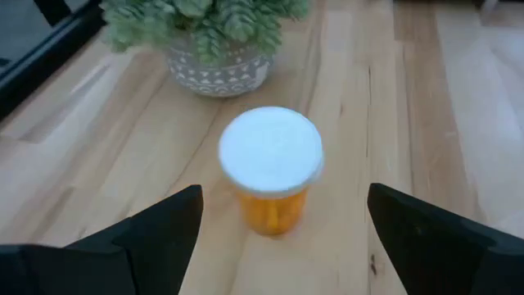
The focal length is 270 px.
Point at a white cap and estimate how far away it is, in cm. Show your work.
Pixel: (271, 167)
Opposite edges: (219, 152), (322, 152)
Size in pixels = 322 − 219 = 103 px
Physical size ≈ 4.4 cm
Depth = focal length × physical size / size in pixels = 270 × 4.4 / 103 = 11.5 cm
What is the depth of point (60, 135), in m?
0.210
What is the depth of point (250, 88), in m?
0.212
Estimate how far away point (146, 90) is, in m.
0.235
